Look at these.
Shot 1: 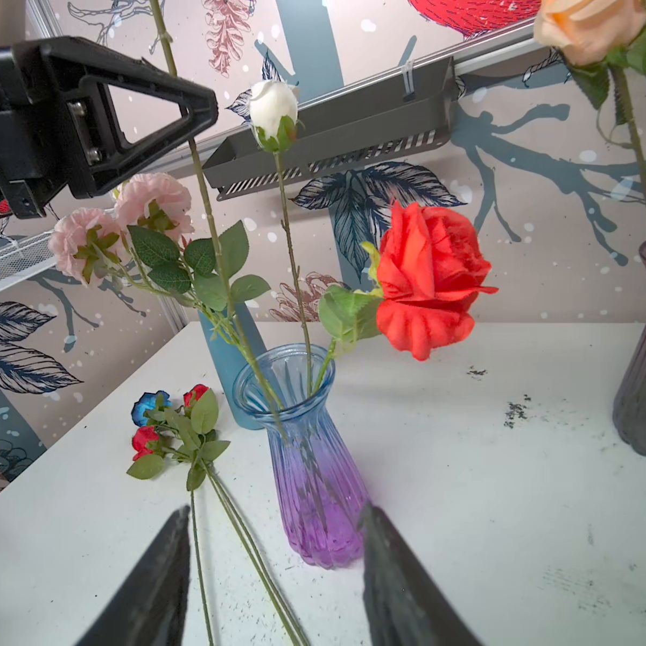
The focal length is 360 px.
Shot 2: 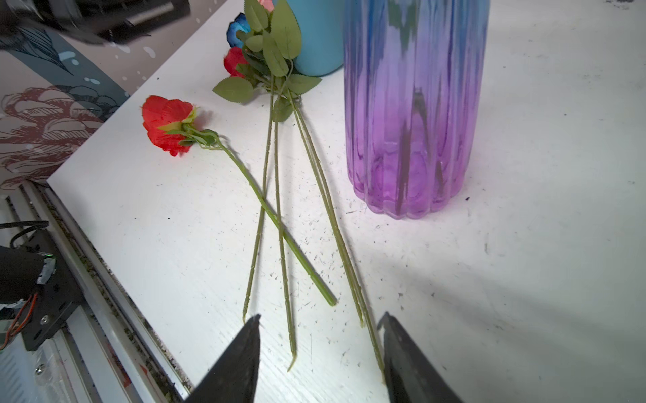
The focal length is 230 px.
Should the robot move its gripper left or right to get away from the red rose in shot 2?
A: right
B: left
A
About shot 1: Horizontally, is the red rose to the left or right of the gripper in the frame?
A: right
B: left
A
